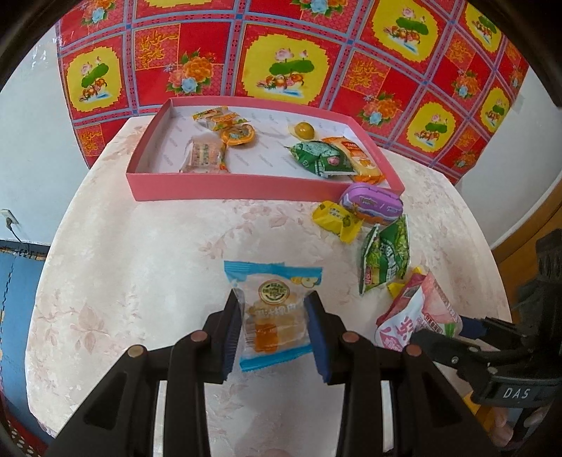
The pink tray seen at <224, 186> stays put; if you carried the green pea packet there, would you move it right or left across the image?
left
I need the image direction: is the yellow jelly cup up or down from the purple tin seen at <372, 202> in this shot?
up
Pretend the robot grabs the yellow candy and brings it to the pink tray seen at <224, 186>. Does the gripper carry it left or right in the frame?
left
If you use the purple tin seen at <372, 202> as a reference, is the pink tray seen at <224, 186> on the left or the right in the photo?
left
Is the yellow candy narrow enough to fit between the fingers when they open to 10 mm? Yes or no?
No.
